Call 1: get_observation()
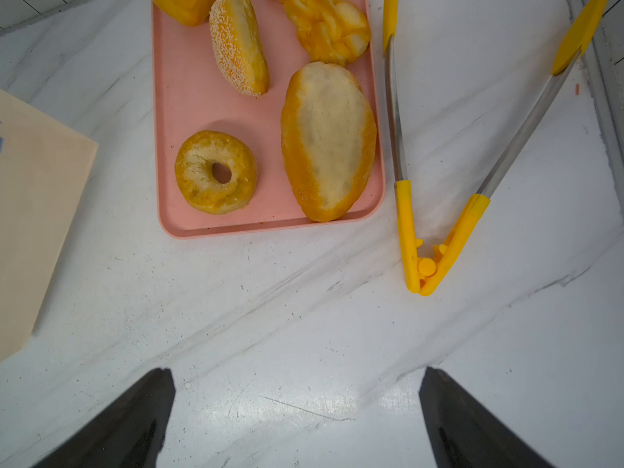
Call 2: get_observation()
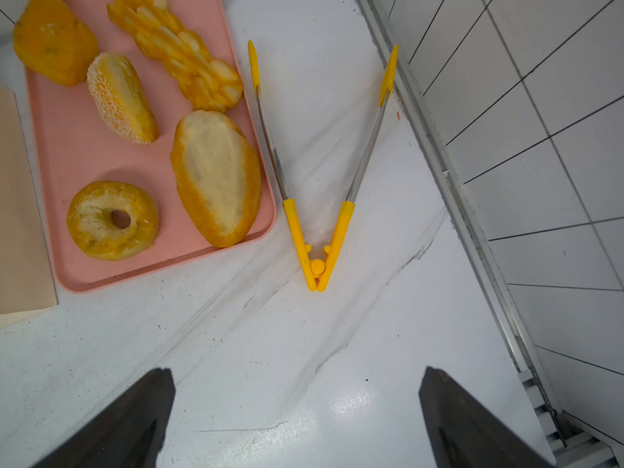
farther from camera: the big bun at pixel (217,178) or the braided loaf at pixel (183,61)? the braided loaf
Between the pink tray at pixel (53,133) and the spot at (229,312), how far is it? Somewhere around 31 centimeters.
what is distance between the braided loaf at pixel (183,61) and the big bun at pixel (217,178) Estimated: 17 centimeters.
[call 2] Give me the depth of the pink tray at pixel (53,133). It's about 32 centimeters away.
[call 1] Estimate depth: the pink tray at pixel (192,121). Depth: 32 centimeters.
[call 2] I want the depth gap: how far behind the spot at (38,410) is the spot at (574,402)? By about 6 centimeters.
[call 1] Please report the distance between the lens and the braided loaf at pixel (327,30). The camera is 28 centimeters from the braided loaf at pixel (327,30).
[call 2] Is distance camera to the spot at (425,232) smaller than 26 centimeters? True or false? false
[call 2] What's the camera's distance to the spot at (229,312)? Looks like 30 centimeters.
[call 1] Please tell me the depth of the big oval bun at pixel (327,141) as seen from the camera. I'd say 24 centimeters.
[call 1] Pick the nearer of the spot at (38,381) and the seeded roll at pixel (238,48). The seeded roll at pixel (238,48), it seems.
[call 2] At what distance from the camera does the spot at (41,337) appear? I'd say 29 centimeters.
